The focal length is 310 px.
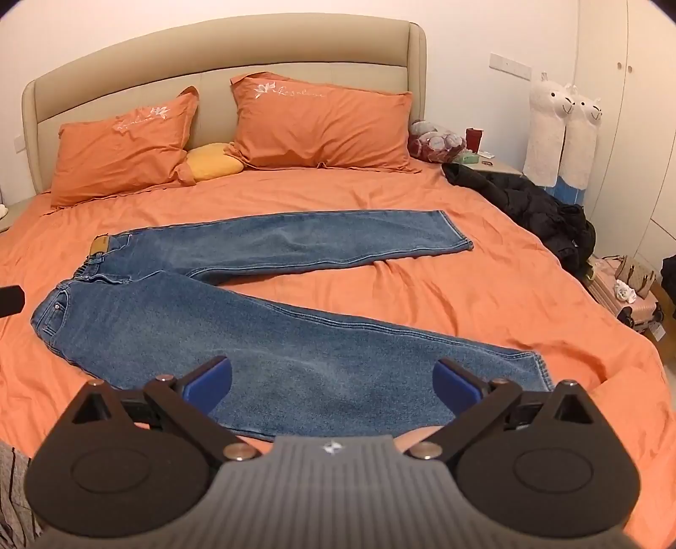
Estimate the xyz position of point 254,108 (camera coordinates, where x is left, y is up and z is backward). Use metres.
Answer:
(0.305, 0.647, -0.979)

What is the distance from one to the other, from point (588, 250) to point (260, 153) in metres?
1.35

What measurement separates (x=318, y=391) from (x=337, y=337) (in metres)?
0.10

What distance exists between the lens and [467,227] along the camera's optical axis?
0.74m

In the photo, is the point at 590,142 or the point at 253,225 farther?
the point at 590,142

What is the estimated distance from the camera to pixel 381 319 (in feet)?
1.62

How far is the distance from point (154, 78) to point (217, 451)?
145.7 cm

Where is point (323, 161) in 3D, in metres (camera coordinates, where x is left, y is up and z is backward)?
(0.055, 0.445, -1.051)

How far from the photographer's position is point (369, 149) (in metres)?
1.04

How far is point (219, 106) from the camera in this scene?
104.2cm

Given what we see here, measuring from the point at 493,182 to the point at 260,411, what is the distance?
1189 mm

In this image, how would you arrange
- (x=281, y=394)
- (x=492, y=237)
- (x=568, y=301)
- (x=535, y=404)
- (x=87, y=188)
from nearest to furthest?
(x=535, y=404)
(x=281, y=394)
(x=568, y=301)
(x=492, y=237)
(x=87, y=188)

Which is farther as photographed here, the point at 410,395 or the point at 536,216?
the point at 536,216

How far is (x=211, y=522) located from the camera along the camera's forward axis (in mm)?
36

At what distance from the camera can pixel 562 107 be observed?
1.00 metres

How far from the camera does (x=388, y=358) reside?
0.42 m

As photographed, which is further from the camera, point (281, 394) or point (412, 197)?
point (412, 197)

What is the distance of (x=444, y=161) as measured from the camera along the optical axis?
1.10 m

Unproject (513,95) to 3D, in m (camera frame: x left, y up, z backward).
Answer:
(-1.013, 1.107, -1.356)

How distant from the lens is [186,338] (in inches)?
17.40

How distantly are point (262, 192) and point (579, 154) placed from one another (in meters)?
1.61

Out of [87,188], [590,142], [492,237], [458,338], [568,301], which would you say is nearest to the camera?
[458,338]

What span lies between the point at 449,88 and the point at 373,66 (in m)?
0.44
